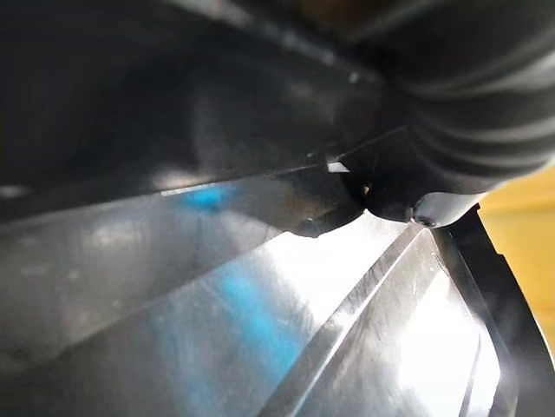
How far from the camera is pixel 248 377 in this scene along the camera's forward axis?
6.2cm

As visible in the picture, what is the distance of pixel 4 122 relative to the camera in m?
0.033

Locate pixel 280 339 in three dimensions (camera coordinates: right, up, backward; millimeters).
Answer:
(-1, -32, -70)

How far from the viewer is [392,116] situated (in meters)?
0.070

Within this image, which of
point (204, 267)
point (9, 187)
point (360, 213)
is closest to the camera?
point (9, 187)

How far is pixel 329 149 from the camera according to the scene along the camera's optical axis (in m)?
0.081

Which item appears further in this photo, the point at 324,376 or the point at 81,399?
the point at 324,376

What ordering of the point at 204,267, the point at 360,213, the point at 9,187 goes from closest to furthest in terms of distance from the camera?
1. the point at 9,187
2. the point at 204,267
3. the point at 360,213

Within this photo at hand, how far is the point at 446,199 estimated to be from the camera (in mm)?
71

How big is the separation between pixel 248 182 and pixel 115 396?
55 millimetres

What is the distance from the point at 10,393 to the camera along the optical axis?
39mm

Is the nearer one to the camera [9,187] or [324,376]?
[9,187]

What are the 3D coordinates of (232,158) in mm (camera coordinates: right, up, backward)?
(-13, 14, -63)

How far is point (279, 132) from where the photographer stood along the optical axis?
62 mm

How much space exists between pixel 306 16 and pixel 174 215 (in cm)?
4.8

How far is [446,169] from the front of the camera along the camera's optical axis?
0.210 ft

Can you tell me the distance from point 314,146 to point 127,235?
5.2 cm

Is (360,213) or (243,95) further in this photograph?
(360,213)

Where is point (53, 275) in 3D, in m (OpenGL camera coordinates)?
(-0.042, -0.010, -0.047)

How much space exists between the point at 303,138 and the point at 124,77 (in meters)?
0.042

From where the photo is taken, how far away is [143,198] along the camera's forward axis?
60 mm

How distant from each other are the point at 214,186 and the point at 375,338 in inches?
2.96
